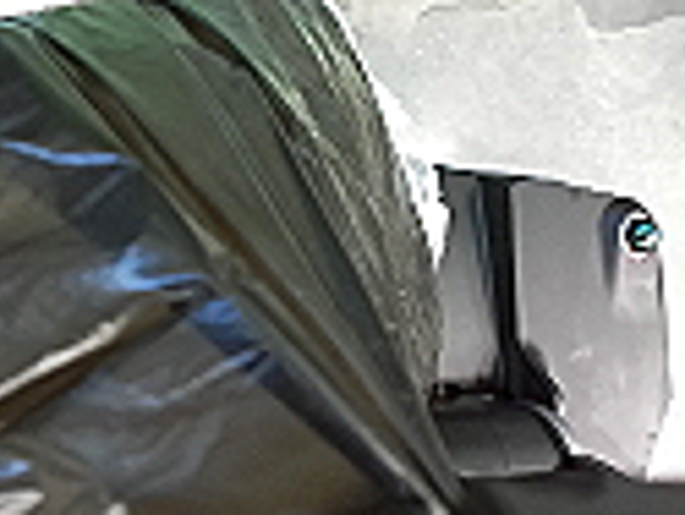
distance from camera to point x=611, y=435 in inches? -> 23.0 inches.
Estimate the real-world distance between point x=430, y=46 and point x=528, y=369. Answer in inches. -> 22.6 inches.
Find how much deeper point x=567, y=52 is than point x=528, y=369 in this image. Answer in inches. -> 15.8 inches.
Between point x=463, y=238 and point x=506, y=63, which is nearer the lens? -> Point x=463, y=238.
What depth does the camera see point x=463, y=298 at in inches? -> 21.8 inches.
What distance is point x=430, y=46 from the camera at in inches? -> 33.7 inches.
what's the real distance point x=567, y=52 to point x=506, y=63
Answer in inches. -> 5.5 inches.
